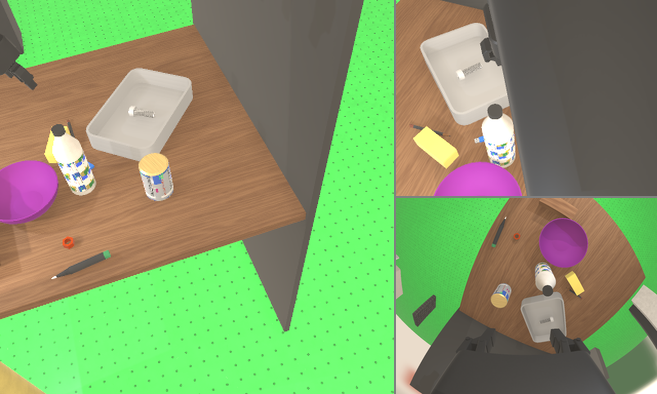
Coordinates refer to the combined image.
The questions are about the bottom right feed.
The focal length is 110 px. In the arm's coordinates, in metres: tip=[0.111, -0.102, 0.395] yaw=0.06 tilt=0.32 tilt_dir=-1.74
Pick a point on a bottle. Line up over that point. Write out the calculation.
Bottle: at (545, 279)
Spot straight below the gripper: (531, 259)
Offset right in the image ≈ 0.048 m
Offset up in the image ≈ -0.024 m
Image right, in the arm's axes = (cos(yaw), sin(yaw)) = (cos(0.06), sin(0.06)) = (0.998, 0.060)
Image up, in the arm's axes = (-sin(yaw), cos(yaw)) = (-0.060, 0.998)
Move = offset right × image right + offset up × image up = 0.048 × (0.998, 0.060) + (-0.024) × (-0.060, 0.998) = (0.049, -0.021) m
New position = tip + move = (0.111, -0.102) + (0.049, -0.021) = (0.160, -0.123) m
Length of the move = √(0.049² + (-0.021)²) = 0.053 m
Already lined up (within 0.02 m)? 0.053 ≥ 0.02, so no
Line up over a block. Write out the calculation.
Block: at (574, 283)
Spot straight below the gripper: (531, 259)
Offset right in the image ≈ 0.204 m
Offset up in the image ≈ -0.084 m
Image right, in the arm's axes = (cos(yaw), sin(yaw)) = (cos(0.06), sin(0.06)) = (0.998, 0.060)
Image up, in the arm's axes = (-sin(yaw), cos(yaw)) = (-0.060, 0.998)
Move = offset right × image right + offset up × image up = 0.204 × (0.998, 0.060) + (-0.084) × (-0.060, 0.998) = (0.209, -0.072) m
New position = tip + move = (0.111, -0.102) + (0.209, -0.072) = (0.320, -0.174) m
Length of the move = √(0.209² + (-0.072)²) = 0.221 m
Already lined up (within 0.02 m)? 0.221 ≥ 0.02, so no
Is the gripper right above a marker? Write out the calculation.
Marker: at (498, 233)
Spot straight below the gripper: (531, 259)
Offset right in the image ≈ -0.137 m
Offset up in the image ≈ 0.113 m
Image right, in the arm's axes = (cos(yaw), sin(yaw)) = (cos(0.06), sin(0.06)) = (0.998, 0.060)
Image up, in the arm's axes = (-sin(yaw), cos(yaw)) = (-0.060, 0.998)
Move = offset right × image right + offset up × image up = -0.137 × (0.998, 0.060) + 0.113 × (-0.060, 0.998) = (-0.144, 0.105) m
New position = tip + move = (0.111, -0.102) + (-0.144, 0.105) = (-0.033, 0.003) m
Length of the move = √((-0.144)² + 0.105²) = 0.178 m
Lined up (within 0.02 m)? 0.178 ≥ 0.02, so no
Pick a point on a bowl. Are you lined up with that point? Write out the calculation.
Bowl: at (563, 242)
Spot straight below the gripper: (531, 259)
Offset right in the image ≈ 0.134 m
Offset up in the image ≈ 0.085 m
Image right, in the arm's axes = (cos(yaw), sin(yaw)) = (cos(0.06), sin(0.06)) = (0.998, 0.060)
Image up, in the arm's axes = (-sin(yaw), cos(yaw)) = (-0.060, 0.998)
Move = offset right × image right + offset up × image up = 0.134 × (0.998, 0.060) + 0.085 × (-0.060, 0.998) = (0.129, 0.093) m
New position = tip + move = (0.111, -0.102) + (0.129, 0.093) = (0.240, -0.009) m
Length of the move = √(0.129² + 0.093²) = 0.159 m
Lined up (within 0.02 m)? 0.159 ≥ 0.02, so no
